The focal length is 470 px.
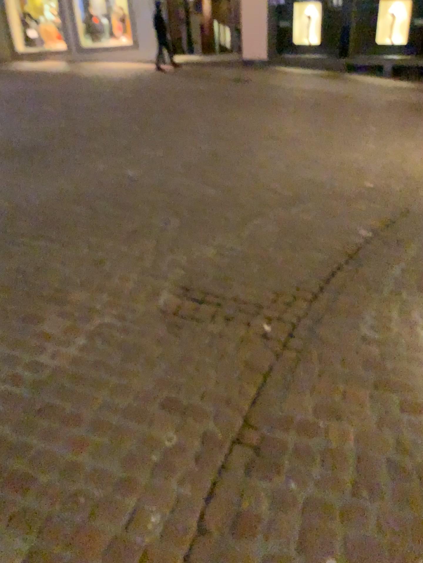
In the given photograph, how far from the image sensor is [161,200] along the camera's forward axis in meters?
4.03

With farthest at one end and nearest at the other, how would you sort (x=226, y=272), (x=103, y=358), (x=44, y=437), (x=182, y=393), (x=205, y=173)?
(x=205, y=173) → (x=226, y=272) → (x=103, y=358) → (x=182, y=393) → (x=44, y=437)

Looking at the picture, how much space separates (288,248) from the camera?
3217mm

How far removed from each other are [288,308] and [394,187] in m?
2.82

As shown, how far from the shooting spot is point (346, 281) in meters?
2.78

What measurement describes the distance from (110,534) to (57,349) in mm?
947

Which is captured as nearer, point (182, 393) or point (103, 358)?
point (182, 393)

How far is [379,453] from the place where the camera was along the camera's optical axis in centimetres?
154

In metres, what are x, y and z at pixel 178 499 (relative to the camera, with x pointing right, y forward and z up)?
(-0.10, 1.41, -0.67)

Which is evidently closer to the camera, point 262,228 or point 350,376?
point 350,376

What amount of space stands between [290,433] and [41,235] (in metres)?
2.33

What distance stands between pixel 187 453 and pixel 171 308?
0.98 m

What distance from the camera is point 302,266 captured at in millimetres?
2969

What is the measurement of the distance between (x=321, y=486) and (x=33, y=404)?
1.06 meters

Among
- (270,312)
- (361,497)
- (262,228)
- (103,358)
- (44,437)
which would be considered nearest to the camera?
(361,497)

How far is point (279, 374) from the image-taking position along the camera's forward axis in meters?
1.96

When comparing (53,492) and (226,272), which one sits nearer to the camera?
(53,492)

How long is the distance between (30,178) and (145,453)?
3629 millimetres

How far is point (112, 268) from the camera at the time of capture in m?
2.82

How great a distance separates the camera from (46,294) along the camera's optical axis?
2508mm

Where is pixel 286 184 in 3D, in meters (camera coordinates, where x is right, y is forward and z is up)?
(0.73, 4.56, 0.88)

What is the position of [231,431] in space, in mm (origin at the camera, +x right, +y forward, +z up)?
(73, 1664, -550)

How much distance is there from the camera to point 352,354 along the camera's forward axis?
2080mm
